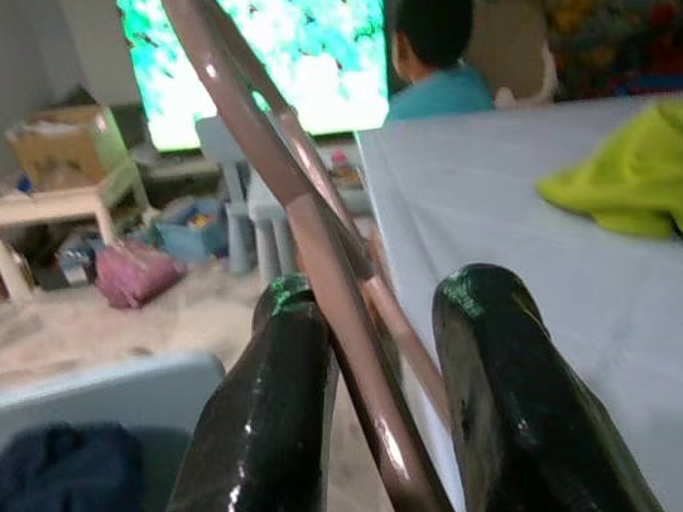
20 cm: is the point at (357, 302) farther than that from the camera? Reply YES or NO.
=> NO
I want to know how far the point at (571, 170) is from the camera. Report lengths in cm.
=> roughly 43.5 cm
Who's closer to the camera, the point at (327, 289) or the point at (605, 189)?
=> the point at (327, 289)
For this image, determine the depth of the point at (96, 487). Report lengths in cm.
=> roughly 34.3 cm
Looking at this photo, what's the depth of the point at (10, 411), in cm?
=> roughly 41.7 cm
